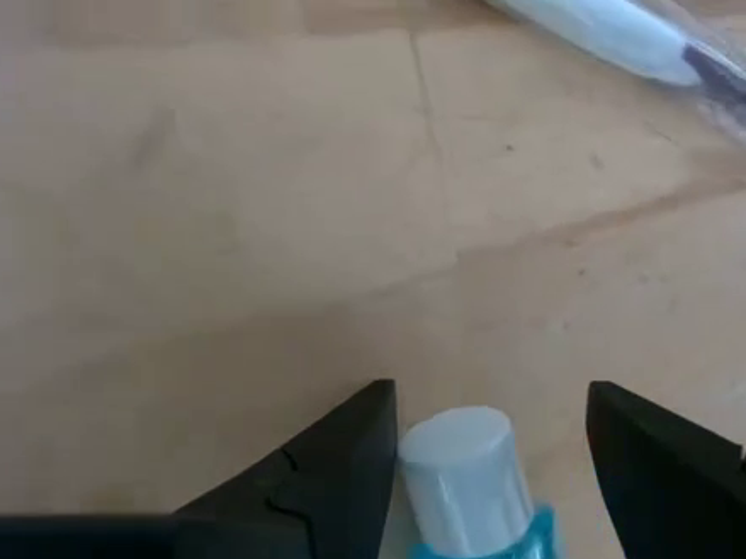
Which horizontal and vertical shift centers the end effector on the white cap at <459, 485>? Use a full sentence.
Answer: Getting the TCP in line with the white cap at <459, 485> takes 0.6 centimetres left and 0.6 centimetres down.
